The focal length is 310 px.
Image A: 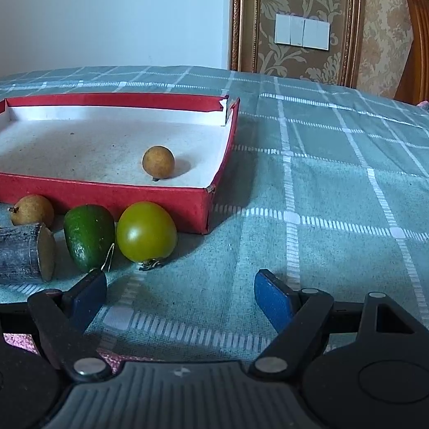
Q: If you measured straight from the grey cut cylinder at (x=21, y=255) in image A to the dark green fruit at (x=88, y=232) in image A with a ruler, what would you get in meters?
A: 0.039
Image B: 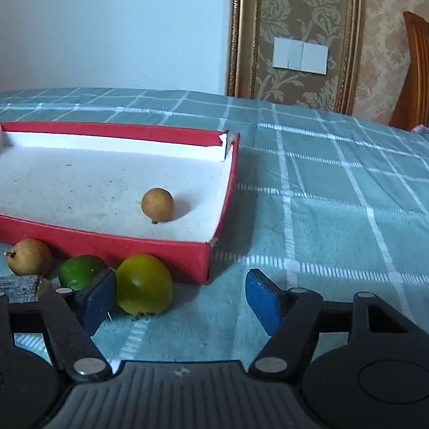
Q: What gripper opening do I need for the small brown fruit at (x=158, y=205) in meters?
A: 0.027
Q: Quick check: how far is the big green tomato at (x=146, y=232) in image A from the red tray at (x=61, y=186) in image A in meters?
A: 0.073
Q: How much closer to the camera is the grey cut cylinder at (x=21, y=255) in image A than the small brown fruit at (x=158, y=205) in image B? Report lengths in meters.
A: 0.093
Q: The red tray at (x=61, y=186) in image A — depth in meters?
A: 0.192
